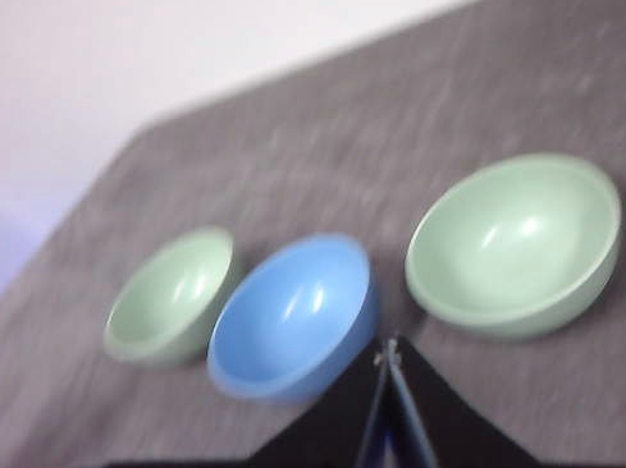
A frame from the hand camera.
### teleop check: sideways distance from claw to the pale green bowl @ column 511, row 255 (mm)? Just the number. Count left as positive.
-88

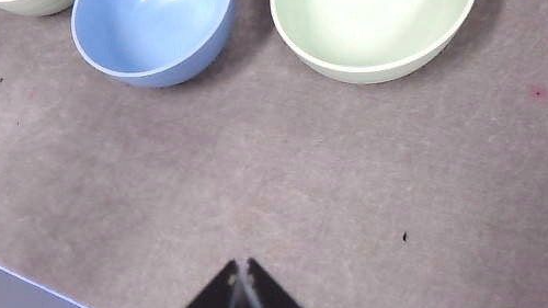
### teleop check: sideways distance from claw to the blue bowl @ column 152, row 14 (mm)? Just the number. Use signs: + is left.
+80

